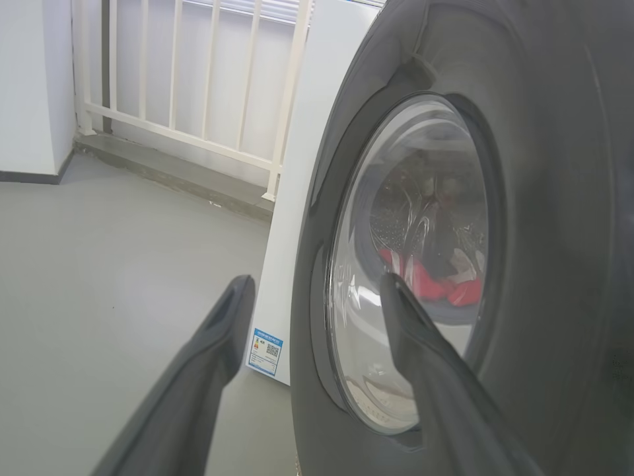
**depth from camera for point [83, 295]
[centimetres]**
84.5 cm

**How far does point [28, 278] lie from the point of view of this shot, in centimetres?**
85.3 cm

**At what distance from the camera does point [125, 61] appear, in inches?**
60.4 in

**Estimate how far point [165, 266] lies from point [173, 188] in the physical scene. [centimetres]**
73.3 cm

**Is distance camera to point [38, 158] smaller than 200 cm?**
Yes

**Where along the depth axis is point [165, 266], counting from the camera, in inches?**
41.5 in

